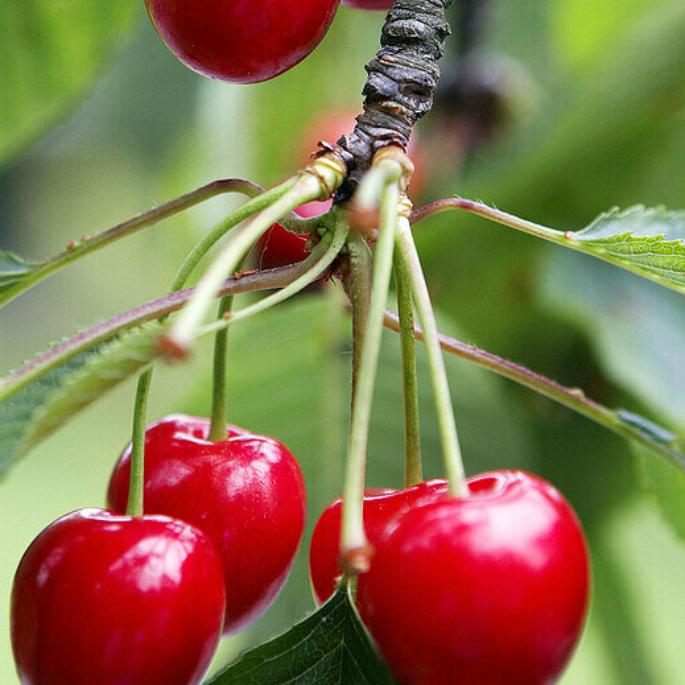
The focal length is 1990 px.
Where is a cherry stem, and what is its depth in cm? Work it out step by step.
Position in the image: (358, 411)
Edge pixels: (353, 573), (360, 236)
Span in the image = sqrt((360 - 353)^2 + (573 - 236)^2) = 337 px
True span: about 3.0 cm
Distance from the camera = focal length * true span / span in the image = 1990 * 3.0 / 337 = 17.7 cm
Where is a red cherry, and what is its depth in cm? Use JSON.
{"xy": [479, 595], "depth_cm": 17.2}
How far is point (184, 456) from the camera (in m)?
0.205
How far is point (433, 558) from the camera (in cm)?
17.3
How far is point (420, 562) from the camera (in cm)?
17.4
